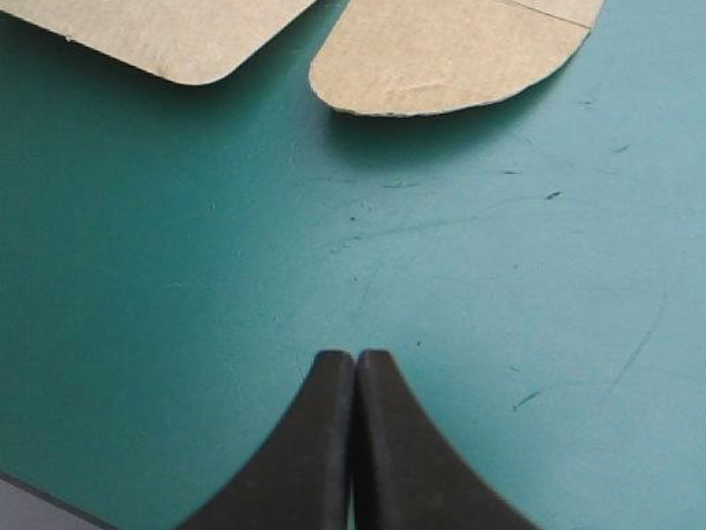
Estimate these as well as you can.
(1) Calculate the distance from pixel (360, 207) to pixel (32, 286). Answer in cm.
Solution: 13.9 cm.
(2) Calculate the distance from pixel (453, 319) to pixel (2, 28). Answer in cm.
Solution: 24.1 cm.
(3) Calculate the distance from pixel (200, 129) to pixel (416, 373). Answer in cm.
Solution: 13.6 cm.
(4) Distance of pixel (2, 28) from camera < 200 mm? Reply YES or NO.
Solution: NO.
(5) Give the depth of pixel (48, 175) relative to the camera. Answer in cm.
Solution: 28.9 cm.
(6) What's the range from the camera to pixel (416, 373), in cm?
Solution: 26.1 cm.
